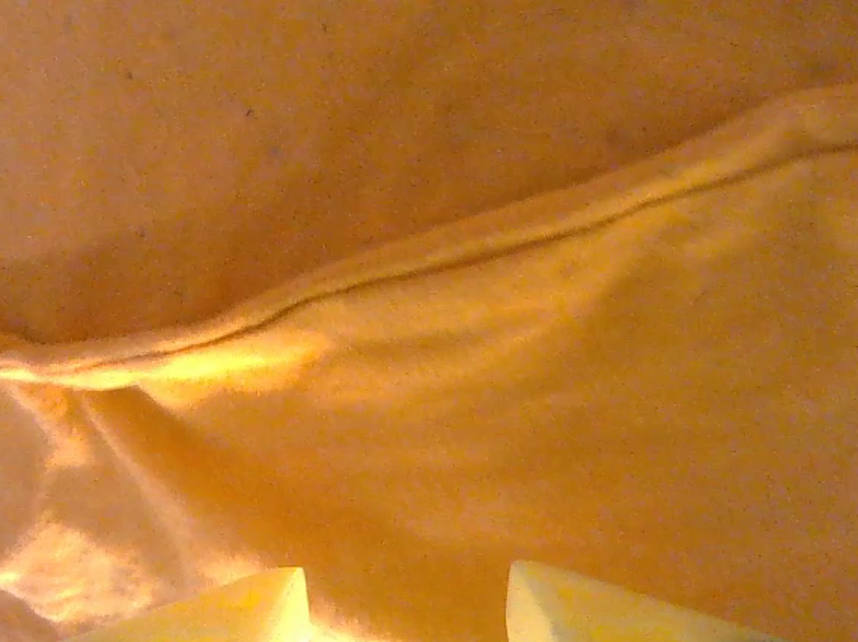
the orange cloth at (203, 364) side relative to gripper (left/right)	left
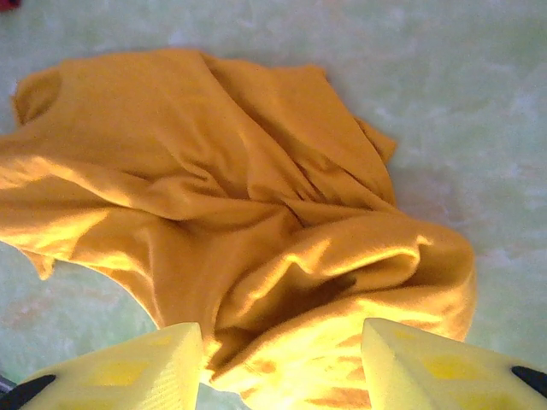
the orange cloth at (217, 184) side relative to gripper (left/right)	left
